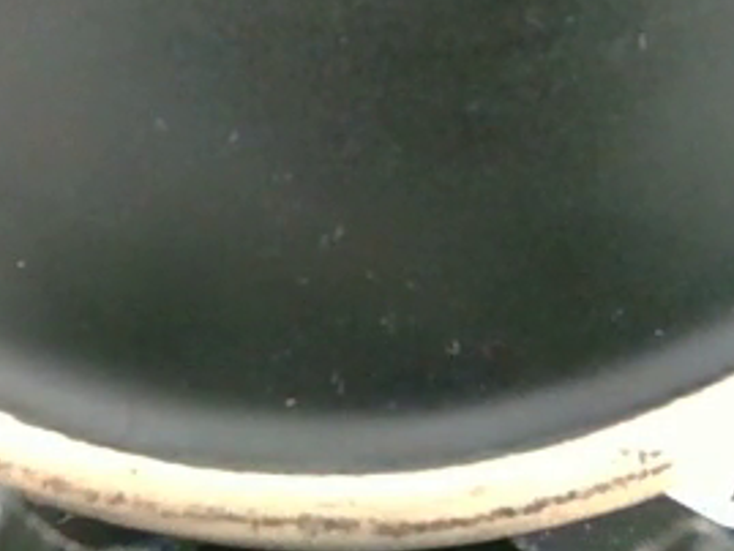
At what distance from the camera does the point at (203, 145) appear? Approx. 6.6cm.
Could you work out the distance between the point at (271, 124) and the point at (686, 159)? Approx. 2.5cm.
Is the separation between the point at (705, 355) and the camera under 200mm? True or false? True.
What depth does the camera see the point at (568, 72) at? Approx. 6.5cm.
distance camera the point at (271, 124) Approx. 6.6cm.
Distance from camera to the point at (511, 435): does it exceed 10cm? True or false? False.
